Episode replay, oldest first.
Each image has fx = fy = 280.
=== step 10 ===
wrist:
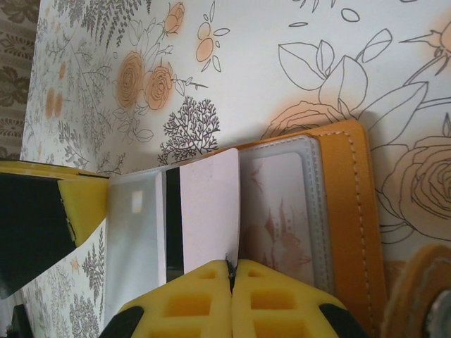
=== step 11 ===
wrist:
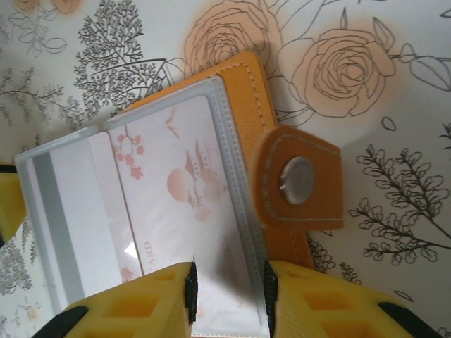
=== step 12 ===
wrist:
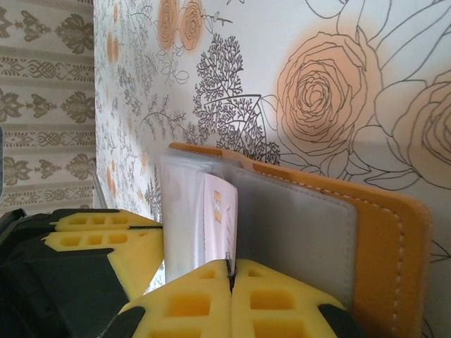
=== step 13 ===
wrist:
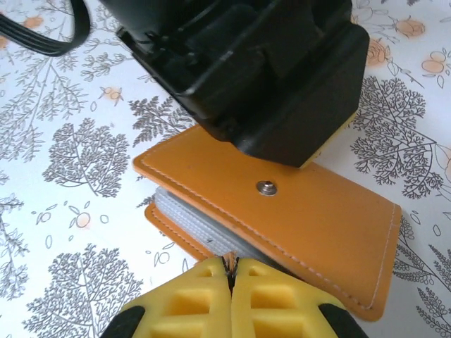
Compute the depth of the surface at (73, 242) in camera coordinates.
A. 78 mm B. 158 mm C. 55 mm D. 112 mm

B

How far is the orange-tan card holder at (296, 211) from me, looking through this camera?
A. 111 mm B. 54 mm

A

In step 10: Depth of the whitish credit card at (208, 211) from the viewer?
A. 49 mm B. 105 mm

B

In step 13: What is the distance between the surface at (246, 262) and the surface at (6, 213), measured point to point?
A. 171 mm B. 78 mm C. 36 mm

A

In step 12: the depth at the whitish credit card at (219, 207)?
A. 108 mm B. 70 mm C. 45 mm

A

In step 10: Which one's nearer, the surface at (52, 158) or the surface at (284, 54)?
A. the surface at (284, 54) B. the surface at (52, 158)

A

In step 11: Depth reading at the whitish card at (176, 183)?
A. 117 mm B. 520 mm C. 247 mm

A

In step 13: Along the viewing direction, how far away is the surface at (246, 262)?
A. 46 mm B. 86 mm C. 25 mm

B

